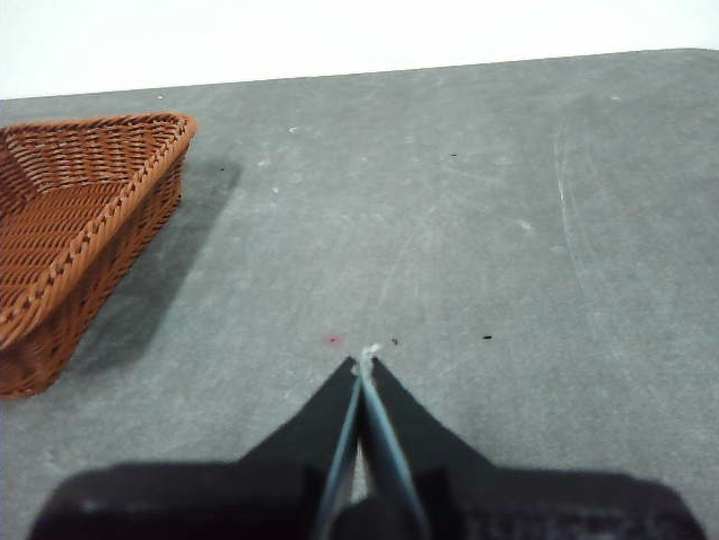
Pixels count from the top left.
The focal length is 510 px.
[request] What's the distance to the spot at (382, 316) from the camera position?
(A) 1.301 m (B) 0.638 m (C) 0.153 m (D) 0.313 m
[reply] (D)
[request] the depth at the spot at (506, 444)?
(A) 0.237 m (B) 0.125 m
[reply] (A)
[request] How far is the spot at (43, 425) from me, looking through this camera?
(A) 0.144 m (B) 0.269 m
[reply] (B)
[request] Which of the spot at (147, 61) or the spot at (300, 124) is the shorter distance from the camera?
(A) the spot at (147, 61) (B) the spot at (300, 124)
[reply] (B)
[request] What's the z-distance of the spot at (449, 257) from the camera?
(A) 0.354 m (B) 0.243 m
[reply] (A)
[request] Between the spot at (449, 257) and the spot at (300, 124), what's the distance?
(A) 0.498 m (B) 0.302 m (C) 0.821 m (D) 0.183 m
[reply] (B)
[request] Distance from camera to the spot at (277, 337): does it exceed 0.4 m?
(A) No (B) Yes
[reply] (A)
